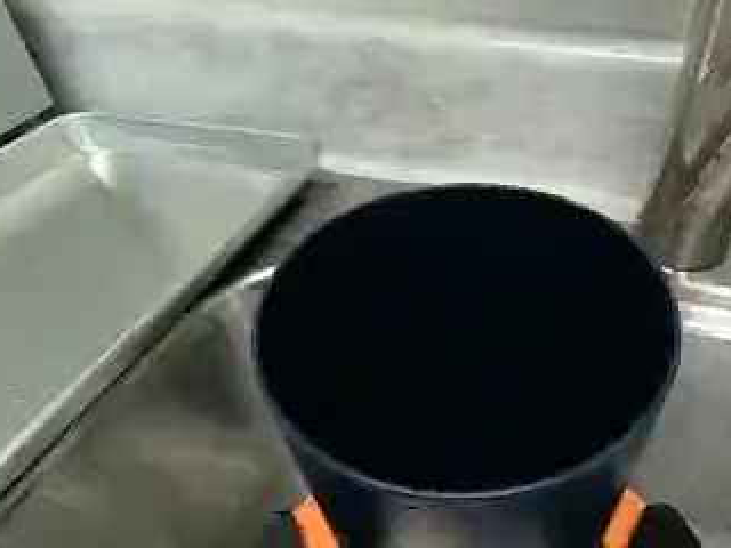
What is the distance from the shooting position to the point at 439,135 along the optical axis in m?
0.421

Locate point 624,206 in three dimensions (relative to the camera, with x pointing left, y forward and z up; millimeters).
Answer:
(-184, 382, 49)

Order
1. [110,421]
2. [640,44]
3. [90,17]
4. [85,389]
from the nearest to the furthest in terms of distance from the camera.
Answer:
[85,389] < [110,421] < [640,44] < [90,17]

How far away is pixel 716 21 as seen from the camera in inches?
9.32

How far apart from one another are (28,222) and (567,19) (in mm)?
394

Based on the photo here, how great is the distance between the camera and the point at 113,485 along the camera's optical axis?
29.2 centimetres

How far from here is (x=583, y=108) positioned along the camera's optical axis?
14.56 inches

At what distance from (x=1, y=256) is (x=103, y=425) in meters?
0.184

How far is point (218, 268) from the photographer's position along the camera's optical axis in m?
0.340

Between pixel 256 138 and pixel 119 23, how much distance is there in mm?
137

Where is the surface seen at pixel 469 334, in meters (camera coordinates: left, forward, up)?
(-0.029, 0.152, -0.017)

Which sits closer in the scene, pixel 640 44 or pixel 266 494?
pixel 640 44

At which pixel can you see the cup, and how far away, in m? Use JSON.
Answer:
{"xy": [469, 343], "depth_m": 0.153}

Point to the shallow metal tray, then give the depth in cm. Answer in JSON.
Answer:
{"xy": [14, 323], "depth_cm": 35.1}

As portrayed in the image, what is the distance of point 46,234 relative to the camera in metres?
0.435

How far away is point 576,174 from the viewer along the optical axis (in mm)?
391

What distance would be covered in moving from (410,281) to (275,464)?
30.5cm

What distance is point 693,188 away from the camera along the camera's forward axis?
0.263 meters

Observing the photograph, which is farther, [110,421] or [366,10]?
[366,10]
